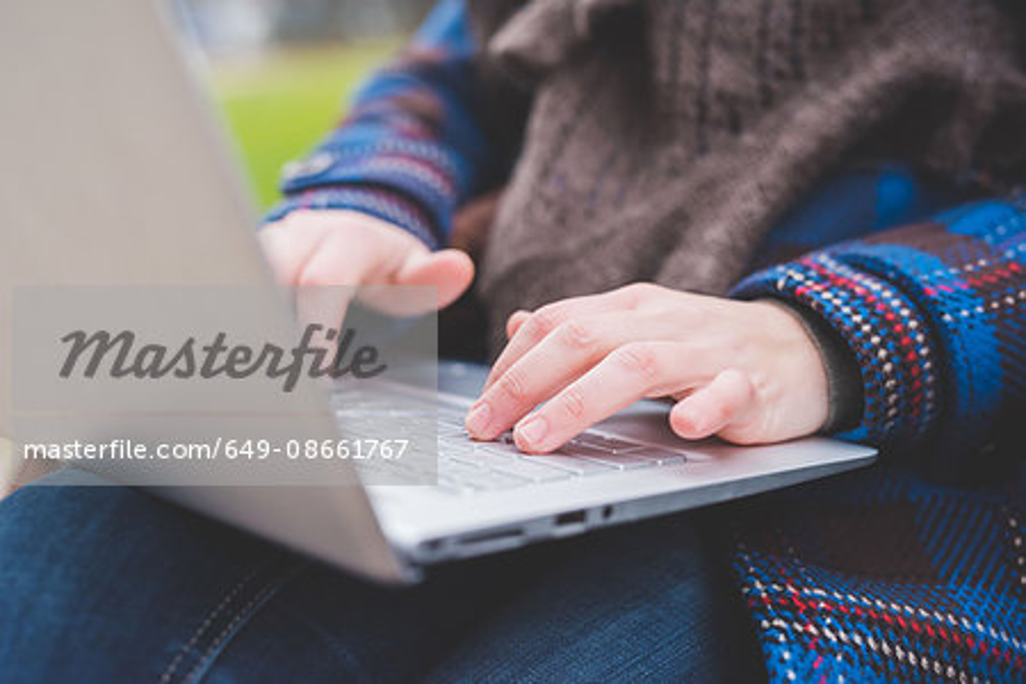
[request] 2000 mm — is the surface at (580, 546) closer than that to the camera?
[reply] yes
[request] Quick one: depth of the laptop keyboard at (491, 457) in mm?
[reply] 713 mm
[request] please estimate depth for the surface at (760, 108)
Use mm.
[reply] 952 mm
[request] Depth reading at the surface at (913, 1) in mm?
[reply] 924 mm
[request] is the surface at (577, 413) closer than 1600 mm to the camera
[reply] yes
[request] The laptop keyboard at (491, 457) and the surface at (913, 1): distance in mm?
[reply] 446 mm
